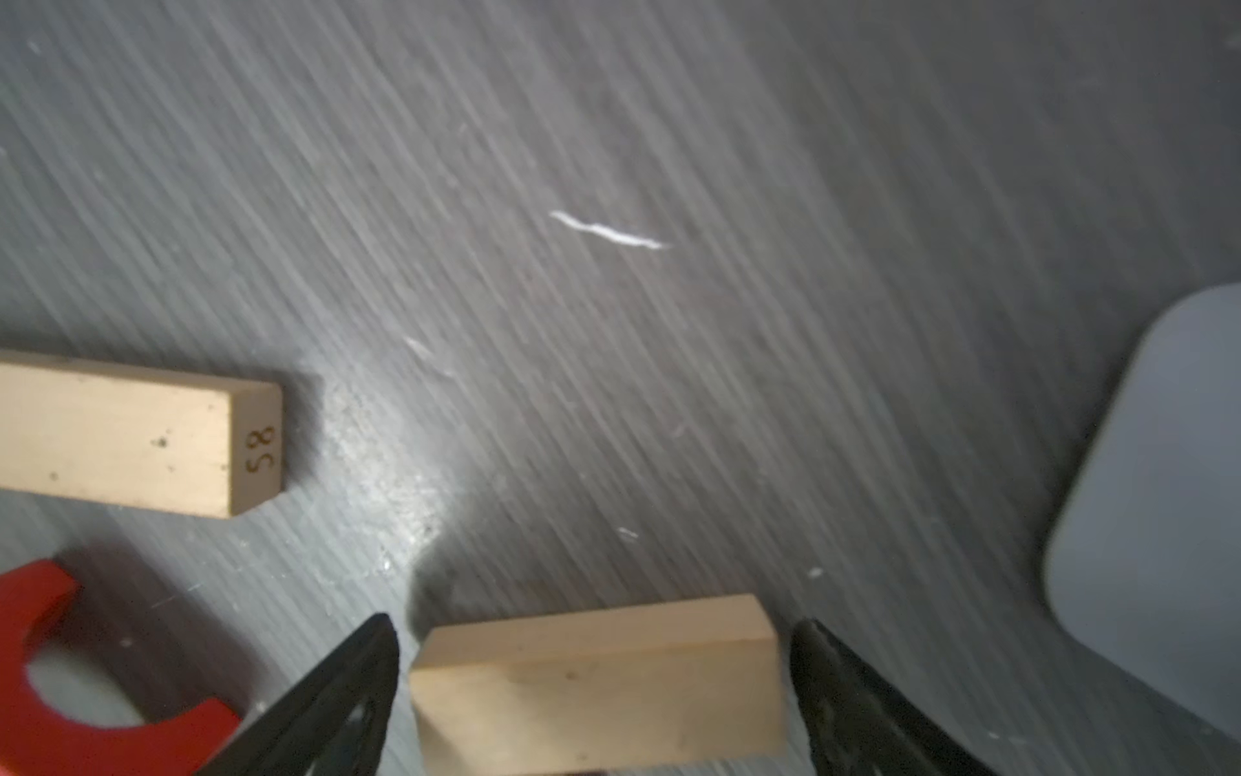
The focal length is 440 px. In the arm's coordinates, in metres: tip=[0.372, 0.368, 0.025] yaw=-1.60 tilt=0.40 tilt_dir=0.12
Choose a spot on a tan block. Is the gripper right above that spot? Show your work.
Tan block: pixel (598, 686)
Where the gripper would land: (593, 638)
Gap right in the image ~ 0.001 m
Gap up in the image ~ -0.005 m
Image right, in the arm's axes = (cos(yaw), sin(yaw)) = (cos(-1.60), sin(-1.60)) = (-0.029, -1.000)
Image up, in the arm's axes = (-sin(yaw), cos(yaw)) = (1.000, -0.029)
Move = gap right * image right + gap up * image up = 0.001 * (-0.029, -1.000) + (-0.005) * (1.000, -0.029) = (-0.005, -0.001) m
Goal = tip + move = (0.372, 0.368) + (-0.005, -0.001) = (0.367, 0.367) m
Distance to move = sqrt((-0.005)**2 + (-0.001)**2) = 0.005 m
Lined up (within 0.02 m)? 0.005 < 0.02, so yes
